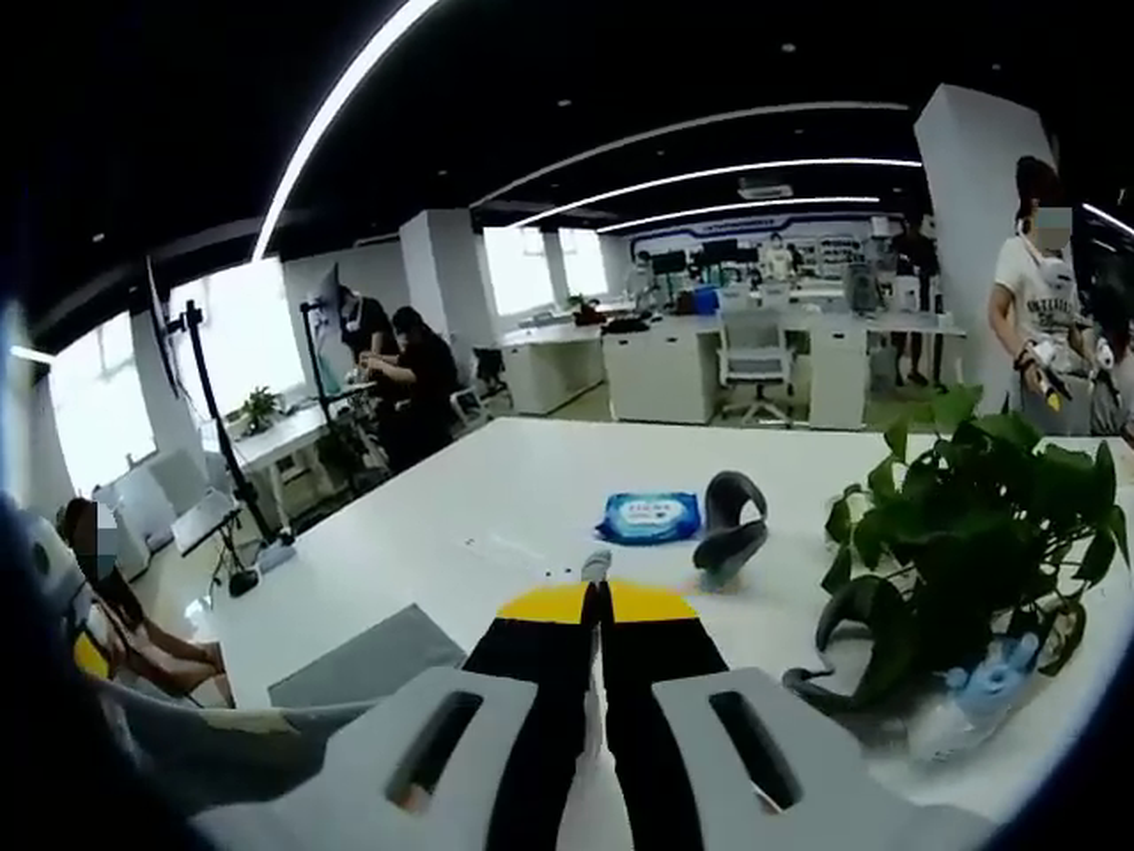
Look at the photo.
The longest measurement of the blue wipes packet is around 0.170 m.
